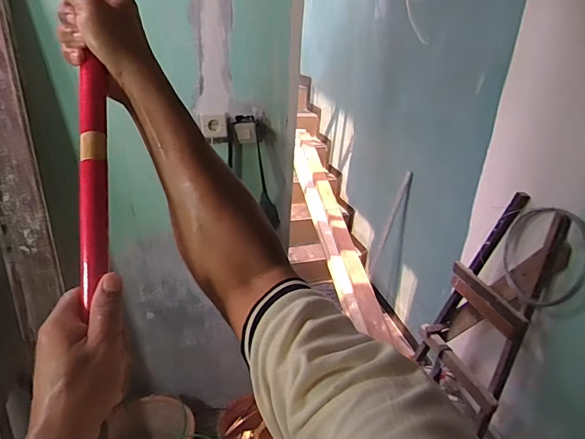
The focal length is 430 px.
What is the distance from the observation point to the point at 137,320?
5.397ft

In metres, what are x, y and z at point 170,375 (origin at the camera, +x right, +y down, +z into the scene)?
(-0.483, 0.618, 1.723)

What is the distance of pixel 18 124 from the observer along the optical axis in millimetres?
1103

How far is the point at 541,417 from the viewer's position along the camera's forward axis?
1682 mm

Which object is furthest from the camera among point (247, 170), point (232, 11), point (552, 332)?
point (552, 332)

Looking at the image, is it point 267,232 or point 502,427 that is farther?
point 502,427

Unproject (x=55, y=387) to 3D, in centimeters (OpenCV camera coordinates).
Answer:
(-18.0, 12.7, 33.2)

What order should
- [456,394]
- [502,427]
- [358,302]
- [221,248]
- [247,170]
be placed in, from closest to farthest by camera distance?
[221,248], [247,170], [502,427], [456,394], [358,302]

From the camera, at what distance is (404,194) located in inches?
108.98

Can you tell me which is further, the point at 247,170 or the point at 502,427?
the point at 502,427

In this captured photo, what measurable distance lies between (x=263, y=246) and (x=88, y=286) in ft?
0.539

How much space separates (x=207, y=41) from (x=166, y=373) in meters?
1.250

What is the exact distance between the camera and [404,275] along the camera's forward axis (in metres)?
2.768

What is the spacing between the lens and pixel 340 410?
0.291 m

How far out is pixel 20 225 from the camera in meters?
1.153

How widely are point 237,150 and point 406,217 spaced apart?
1.589m

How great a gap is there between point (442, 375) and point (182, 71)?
6.037ft

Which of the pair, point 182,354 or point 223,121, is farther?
point 182,354

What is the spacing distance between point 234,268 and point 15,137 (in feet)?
3.197

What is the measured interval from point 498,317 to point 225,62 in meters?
1.415

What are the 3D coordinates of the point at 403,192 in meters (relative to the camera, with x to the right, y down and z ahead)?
(0.731, -0.179, 2.776)

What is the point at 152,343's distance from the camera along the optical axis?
1.691 m

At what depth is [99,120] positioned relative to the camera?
1.397 feet
